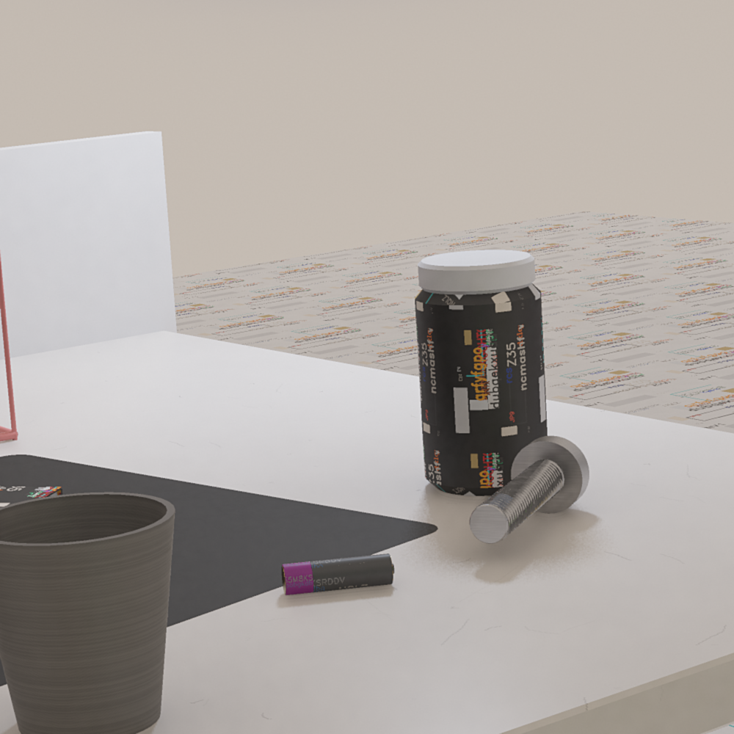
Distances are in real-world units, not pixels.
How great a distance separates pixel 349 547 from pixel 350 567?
7.5 centimetres

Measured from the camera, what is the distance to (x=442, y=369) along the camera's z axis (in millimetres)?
1142

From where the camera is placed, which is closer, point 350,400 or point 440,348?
point 440,348

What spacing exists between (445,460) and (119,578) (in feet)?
1.233

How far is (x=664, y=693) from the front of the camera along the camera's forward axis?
2.793 ft

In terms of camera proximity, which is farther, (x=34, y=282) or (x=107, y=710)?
(x=34, y=282)

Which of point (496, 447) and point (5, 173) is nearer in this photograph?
point (496, 447)

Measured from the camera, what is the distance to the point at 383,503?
115.0 centimetres

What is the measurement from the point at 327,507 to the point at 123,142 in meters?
0.632

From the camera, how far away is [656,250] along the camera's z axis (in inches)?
249.57

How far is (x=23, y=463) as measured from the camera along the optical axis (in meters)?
1.297

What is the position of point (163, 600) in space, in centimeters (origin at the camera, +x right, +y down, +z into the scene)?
(-7.7, 8.9, 82.5)

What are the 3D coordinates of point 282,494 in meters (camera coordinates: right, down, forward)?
(-0.046, 0.069, 1.184)

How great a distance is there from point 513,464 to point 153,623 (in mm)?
333

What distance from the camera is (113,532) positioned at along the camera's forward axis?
0.863m

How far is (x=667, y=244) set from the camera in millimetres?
6463

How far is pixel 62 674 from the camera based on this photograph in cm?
80.8
